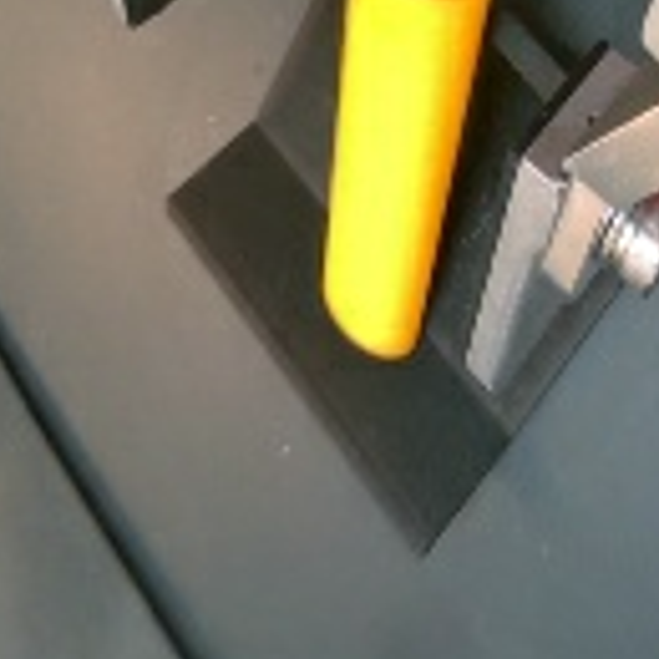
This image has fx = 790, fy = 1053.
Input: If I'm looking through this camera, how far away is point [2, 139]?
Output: 34.9cm
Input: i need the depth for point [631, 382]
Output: 23.8cm
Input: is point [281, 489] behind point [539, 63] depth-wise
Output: Yes
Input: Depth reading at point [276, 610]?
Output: 30.7cm
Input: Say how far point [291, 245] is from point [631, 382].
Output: 10.9cm
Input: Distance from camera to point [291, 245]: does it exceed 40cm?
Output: No
